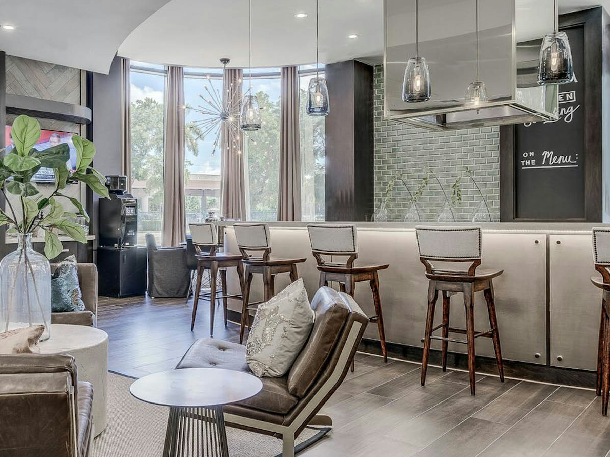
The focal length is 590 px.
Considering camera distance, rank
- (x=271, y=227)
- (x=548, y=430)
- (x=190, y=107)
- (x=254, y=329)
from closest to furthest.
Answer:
(x=254, y=329)
(x=548, y=430)
(x=271, y=227)
(x=190, y=107)

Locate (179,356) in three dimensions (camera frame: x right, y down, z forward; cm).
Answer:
(-103, 103, 469)

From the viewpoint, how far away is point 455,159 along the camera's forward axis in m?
7.89

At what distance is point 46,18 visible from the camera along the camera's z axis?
17.5ft

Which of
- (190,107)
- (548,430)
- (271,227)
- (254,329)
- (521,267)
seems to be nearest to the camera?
(254,329)

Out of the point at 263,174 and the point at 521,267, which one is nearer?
the point at 521,267

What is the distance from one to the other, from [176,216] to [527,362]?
597 cm

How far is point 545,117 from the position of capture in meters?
5.11

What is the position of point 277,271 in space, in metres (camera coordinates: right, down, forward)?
(-0.26, 0.38, 5.16)

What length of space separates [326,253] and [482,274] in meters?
1.14

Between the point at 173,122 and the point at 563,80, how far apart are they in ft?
20.7

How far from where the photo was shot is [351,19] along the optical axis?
651 cm

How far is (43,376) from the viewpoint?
4.35 feet

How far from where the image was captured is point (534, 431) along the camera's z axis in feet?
10.6

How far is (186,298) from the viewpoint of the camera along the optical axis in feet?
26.2

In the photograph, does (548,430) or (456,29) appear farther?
(456,29)

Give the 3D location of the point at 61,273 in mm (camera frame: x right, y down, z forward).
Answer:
(-1715, 314, 3992)

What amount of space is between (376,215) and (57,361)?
733cm

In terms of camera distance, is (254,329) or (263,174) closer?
(254,329)

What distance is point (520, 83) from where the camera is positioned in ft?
15.1

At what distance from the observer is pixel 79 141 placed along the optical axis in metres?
2.67

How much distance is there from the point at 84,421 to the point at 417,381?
272cm

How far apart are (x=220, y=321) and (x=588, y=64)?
4711 millimetres
